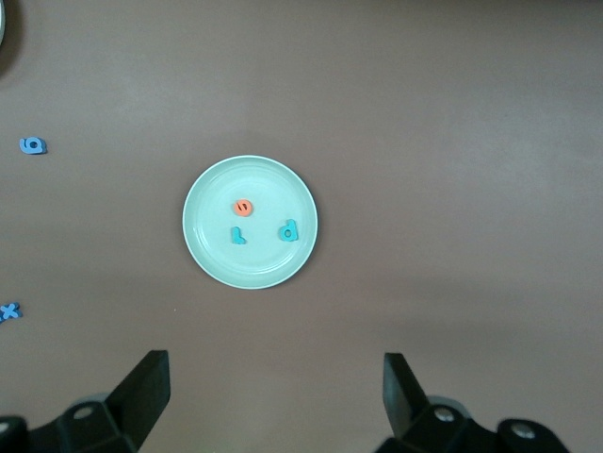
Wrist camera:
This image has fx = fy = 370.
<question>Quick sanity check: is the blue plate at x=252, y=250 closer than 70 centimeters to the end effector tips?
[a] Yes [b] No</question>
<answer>[a] Yes</answer>
